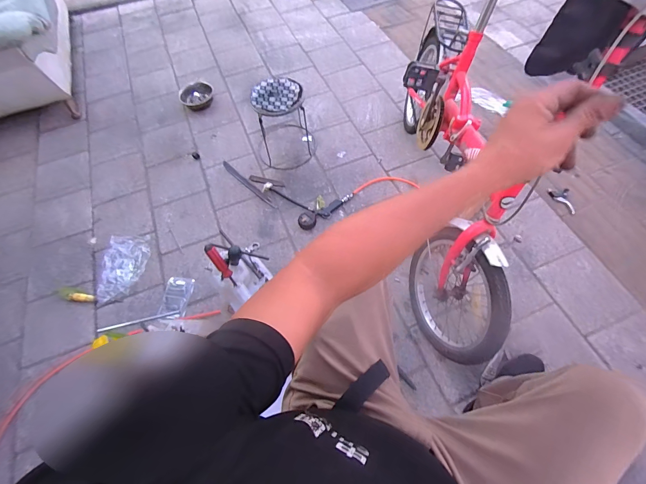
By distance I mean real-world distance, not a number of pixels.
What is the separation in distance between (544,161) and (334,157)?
1.13 m

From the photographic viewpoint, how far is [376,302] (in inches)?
23.16

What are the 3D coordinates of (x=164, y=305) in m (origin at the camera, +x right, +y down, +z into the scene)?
(-0.574, 0.229, 1.123)

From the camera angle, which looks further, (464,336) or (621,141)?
(621,141)

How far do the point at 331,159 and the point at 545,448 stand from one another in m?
1.21

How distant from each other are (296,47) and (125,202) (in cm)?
128.0

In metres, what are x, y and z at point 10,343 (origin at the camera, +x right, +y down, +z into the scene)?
(-1.074, 0.349, 1.065)

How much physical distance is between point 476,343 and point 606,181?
3.290 ft

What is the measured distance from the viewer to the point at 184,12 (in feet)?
6.81

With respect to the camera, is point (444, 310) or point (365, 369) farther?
point (444, 310)

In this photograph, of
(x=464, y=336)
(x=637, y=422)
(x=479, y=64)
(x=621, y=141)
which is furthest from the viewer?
(x=479, y=64)

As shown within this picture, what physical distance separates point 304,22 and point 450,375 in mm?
2081

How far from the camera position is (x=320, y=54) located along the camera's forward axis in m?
1.78

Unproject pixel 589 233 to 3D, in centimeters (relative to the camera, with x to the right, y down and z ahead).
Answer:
(104.4, -3.1, 121.3)

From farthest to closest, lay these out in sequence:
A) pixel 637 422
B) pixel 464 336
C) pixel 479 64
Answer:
pixel 479 64 > pixel 464 336 > pixel 637 422

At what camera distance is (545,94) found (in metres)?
0.32

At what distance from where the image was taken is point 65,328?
1084mm

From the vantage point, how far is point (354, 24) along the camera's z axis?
1.86 m

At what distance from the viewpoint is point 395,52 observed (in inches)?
68.57

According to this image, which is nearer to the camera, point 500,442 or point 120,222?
point 500,442

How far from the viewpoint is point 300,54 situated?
5.854 feet

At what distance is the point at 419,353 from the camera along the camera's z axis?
1.01 meters

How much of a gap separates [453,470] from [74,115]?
85.04 inches
